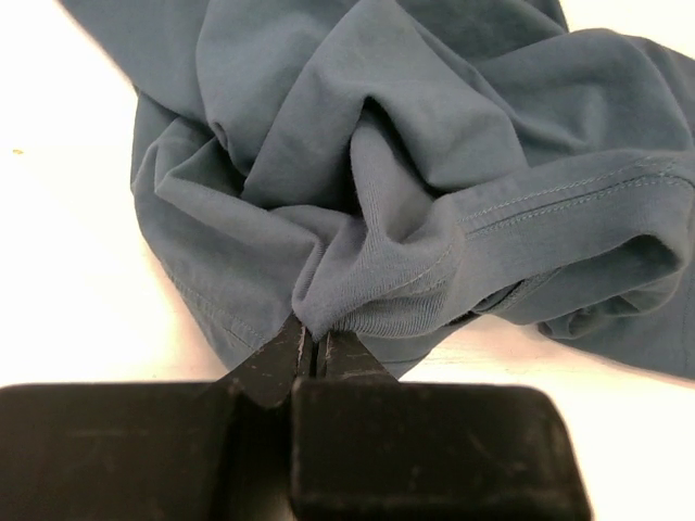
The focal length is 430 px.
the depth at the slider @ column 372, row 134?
Slider not found
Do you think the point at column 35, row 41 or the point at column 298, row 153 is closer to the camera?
The point at column 298, row 153
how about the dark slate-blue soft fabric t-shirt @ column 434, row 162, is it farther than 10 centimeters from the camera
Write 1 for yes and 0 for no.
1
